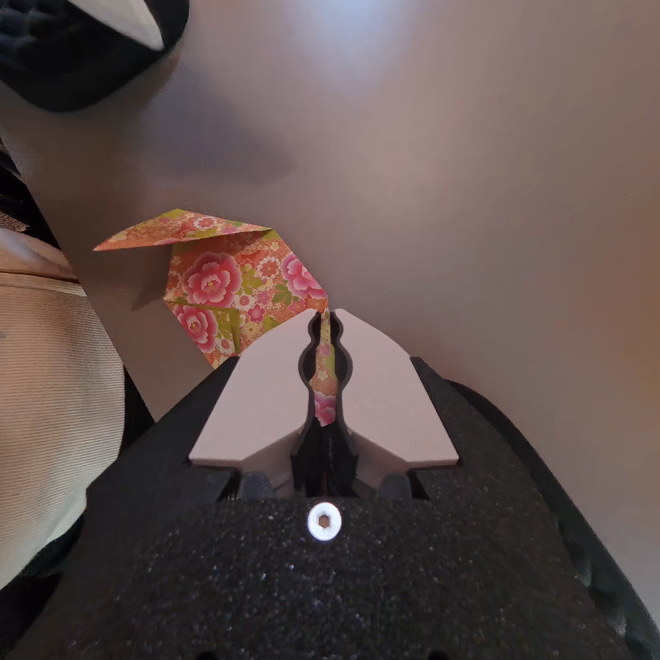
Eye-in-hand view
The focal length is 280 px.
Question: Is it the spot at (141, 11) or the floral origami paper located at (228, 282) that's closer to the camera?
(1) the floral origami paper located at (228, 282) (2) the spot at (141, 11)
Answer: (2)

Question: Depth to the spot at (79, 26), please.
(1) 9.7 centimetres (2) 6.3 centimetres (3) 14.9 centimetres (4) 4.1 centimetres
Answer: (3)

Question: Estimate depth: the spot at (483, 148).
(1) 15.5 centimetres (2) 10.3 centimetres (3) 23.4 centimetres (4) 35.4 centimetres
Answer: (1)

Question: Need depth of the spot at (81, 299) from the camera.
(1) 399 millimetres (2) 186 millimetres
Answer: (2)

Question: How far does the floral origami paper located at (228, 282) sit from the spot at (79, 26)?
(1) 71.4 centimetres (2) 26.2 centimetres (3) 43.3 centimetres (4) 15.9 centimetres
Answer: (4)

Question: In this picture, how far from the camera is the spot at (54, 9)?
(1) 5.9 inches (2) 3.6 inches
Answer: (1)

